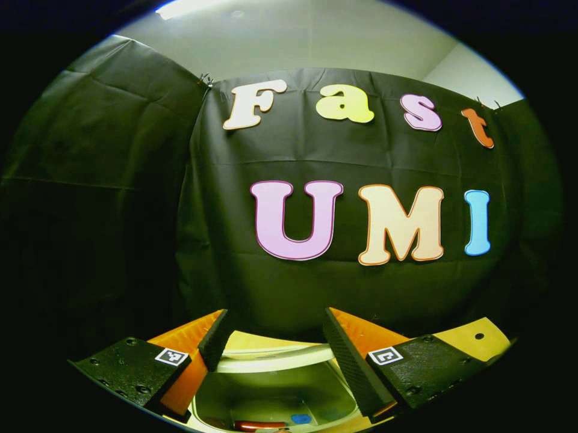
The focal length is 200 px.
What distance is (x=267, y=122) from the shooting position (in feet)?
2.15

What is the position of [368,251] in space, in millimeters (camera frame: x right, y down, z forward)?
(258, 128, 570)

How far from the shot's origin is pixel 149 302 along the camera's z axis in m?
0.53

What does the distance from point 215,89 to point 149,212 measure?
2.463ft

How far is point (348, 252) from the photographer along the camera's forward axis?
58.5 centimetres

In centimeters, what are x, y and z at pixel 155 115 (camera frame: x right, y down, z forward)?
(-47.4, -42.2, 46.5)

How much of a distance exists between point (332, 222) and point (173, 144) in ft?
2.27

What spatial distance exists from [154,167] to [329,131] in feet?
2.13

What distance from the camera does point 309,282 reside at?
0.62m

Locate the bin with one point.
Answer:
[279,360]

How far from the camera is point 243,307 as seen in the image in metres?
0.70

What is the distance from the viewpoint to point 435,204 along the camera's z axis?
1.696ft

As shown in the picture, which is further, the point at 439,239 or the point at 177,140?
the point at 177,140

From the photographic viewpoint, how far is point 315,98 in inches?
24.60

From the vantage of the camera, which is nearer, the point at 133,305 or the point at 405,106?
the point at 133,305

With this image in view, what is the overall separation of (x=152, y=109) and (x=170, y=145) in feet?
0.64

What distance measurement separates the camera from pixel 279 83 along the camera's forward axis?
2.143 ft
